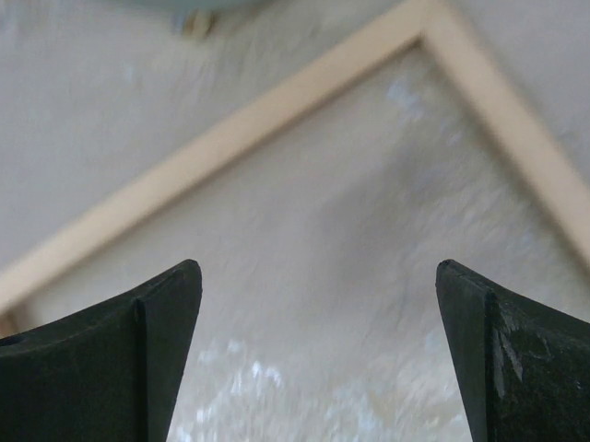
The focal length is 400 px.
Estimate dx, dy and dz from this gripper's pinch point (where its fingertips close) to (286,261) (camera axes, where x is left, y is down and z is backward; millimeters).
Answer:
(14, 6, -80)

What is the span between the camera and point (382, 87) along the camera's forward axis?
8.89 inches

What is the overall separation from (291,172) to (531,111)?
13.6 cm

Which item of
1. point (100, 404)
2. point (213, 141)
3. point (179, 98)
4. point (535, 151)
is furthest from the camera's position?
point (179, 98)

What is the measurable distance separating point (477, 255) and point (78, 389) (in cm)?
19.1

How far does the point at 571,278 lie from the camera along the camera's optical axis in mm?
197

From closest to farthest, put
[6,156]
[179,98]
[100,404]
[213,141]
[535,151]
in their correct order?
[100,404]
[535,151]
[213,141]
[179,98]
[6,156]

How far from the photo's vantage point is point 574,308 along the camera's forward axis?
0.20 meters

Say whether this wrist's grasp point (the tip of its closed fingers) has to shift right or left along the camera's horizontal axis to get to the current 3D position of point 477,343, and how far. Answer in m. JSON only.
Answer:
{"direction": "right", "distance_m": 0.042}

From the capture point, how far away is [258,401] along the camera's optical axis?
0.23 m

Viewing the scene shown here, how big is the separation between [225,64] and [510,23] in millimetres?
167

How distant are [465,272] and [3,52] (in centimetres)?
32.3

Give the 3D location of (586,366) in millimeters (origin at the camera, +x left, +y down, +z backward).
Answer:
(-48, 24, -62)

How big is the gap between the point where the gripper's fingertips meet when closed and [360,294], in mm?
79

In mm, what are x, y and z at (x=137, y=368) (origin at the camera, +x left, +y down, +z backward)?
(39, 37, -101)

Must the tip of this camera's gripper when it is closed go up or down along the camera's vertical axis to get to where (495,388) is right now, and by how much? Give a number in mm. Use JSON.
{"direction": "down", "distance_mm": 24}

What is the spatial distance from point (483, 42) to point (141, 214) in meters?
0.22

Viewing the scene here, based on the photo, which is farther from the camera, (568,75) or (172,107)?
(172,107)

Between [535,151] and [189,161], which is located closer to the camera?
[535,151]

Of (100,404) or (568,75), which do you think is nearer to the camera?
(100,404)

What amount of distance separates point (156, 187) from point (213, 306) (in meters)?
0.07

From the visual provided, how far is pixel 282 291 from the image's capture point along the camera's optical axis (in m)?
0.23

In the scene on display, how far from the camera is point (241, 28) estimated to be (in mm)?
249

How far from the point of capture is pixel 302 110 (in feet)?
0.73

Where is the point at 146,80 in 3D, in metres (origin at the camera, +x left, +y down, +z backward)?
(0.093, -0.088, -0.258)

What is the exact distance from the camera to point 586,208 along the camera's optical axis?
0.622ft

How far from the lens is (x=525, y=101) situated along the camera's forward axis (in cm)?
21.1
